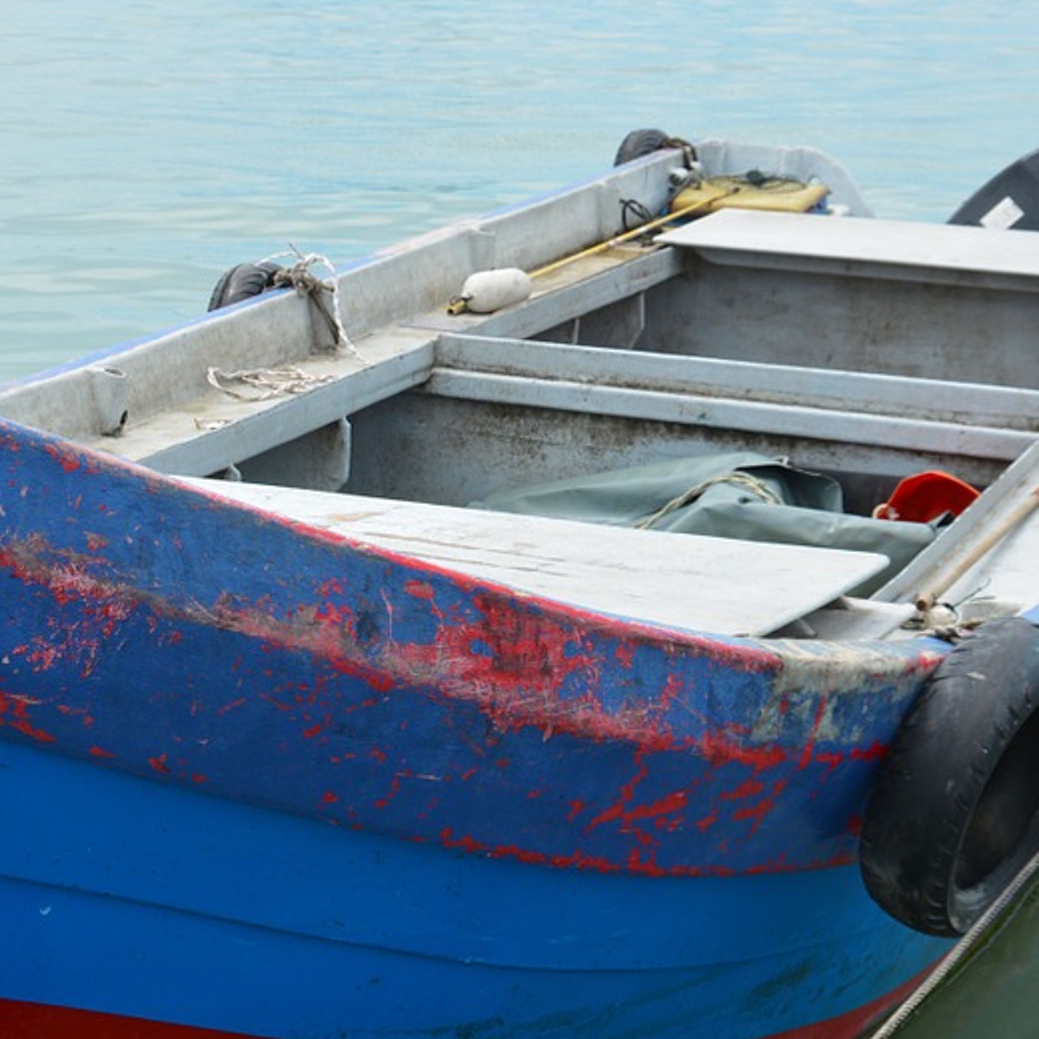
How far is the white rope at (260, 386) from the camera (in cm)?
518.4
